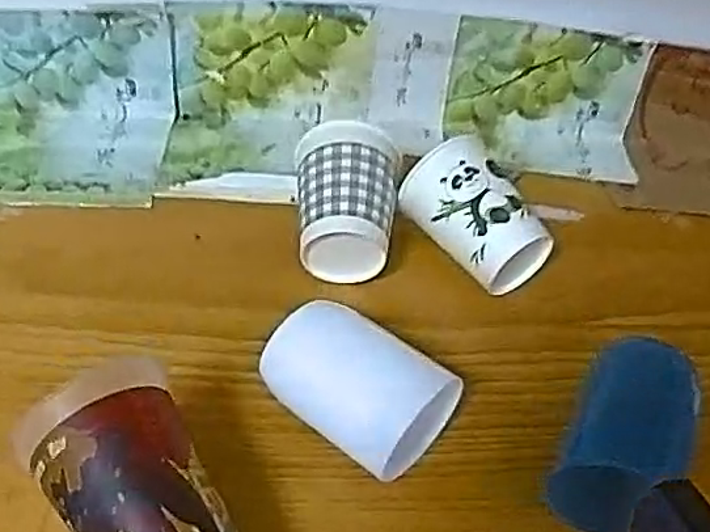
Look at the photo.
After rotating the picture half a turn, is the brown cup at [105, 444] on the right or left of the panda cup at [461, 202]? right
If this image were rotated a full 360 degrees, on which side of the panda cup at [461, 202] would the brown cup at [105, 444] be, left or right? left
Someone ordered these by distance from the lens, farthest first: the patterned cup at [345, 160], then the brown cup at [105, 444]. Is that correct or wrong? correct
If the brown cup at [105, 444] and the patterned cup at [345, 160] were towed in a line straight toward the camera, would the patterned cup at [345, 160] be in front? no
